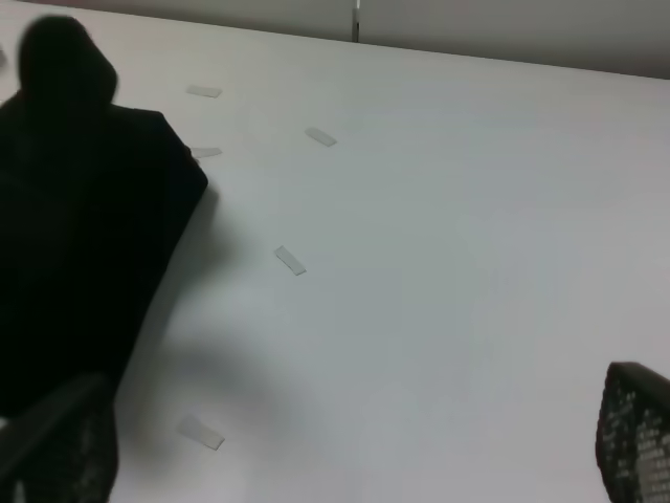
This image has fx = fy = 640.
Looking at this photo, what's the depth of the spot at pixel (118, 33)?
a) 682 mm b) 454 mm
a
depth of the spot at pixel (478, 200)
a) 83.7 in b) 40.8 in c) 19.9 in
c
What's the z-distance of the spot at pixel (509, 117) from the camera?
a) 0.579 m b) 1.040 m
a
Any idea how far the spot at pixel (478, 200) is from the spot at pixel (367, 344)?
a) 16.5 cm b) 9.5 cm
a
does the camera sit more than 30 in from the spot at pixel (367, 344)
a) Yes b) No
b
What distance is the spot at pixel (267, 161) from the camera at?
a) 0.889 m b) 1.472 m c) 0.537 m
c
